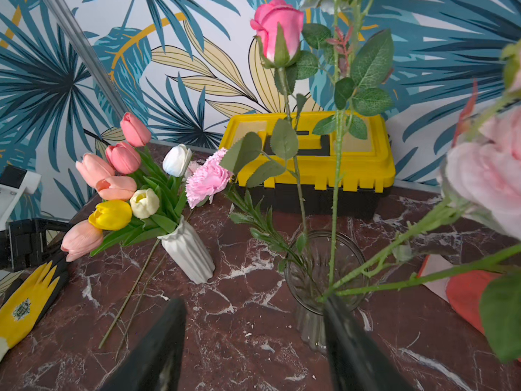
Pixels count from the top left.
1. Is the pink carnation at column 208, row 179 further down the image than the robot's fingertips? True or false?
False.
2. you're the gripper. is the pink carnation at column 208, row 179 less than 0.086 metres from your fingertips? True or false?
False.
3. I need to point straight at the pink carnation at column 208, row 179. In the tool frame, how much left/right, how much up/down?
0.046 metres to the left, 0.033 metres down.
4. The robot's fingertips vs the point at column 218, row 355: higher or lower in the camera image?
Higher.
